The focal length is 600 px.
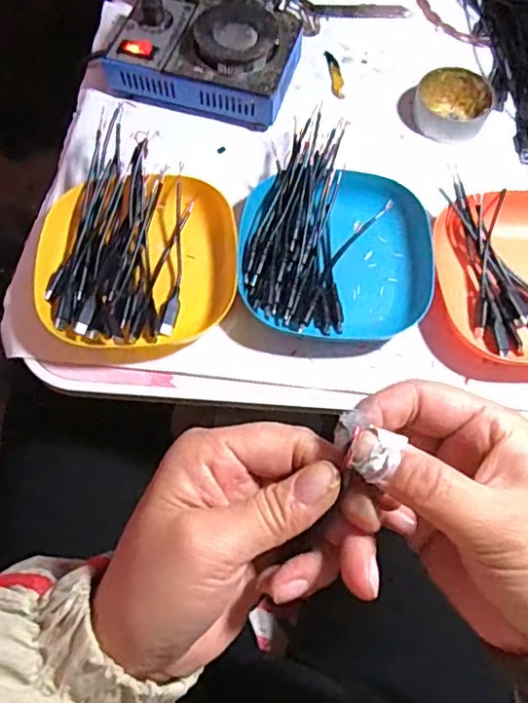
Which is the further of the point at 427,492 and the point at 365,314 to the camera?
the point at 365,314

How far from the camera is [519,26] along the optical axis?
51.1 cm

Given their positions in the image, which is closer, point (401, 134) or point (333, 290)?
point (333, 290)

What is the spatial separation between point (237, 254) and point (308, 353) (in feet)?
0.284

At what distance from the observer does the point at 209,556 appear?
0.218m

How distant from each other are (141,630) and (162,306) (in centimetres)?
25.0

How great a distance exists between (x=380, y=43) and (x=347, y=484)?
1.542 ft

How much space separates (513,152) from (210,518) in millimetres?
420

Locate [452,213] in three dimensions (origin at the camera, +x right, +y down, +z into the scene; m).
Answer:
(0.141, -0.103, 0.441)

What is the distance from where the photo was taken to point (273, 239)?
1.409 feet

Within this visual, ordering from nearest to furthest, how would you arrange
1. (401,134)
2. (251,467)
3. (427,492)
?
(427,492) < (251,467) < (401,134)

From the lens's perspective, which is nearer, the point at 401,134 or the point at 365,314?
the point at 365,314

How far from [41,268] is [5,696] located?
0.276 meters

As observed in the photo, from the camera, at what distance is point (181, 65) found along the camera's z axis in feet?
1.570

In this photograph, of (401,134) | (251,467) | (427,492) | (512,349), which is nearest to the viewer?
(427,492)

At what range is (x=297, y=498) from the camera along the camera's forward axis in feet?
0.758

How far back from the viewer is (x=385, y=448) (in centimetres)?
22.1

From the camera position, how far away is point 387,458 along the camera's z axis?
0.221 metres

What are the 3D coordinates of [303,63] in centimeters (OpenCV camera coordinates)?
(3.6, -26.6, 53.6)

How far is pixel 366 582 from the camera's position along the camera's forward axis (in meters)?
0.224

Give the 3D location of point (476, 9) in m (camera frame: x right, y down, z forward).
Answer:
(0.208, -0.335, 0.561)

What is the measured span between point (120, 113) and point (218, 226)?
0.381 ft

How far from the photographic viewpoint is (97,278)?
427 mm
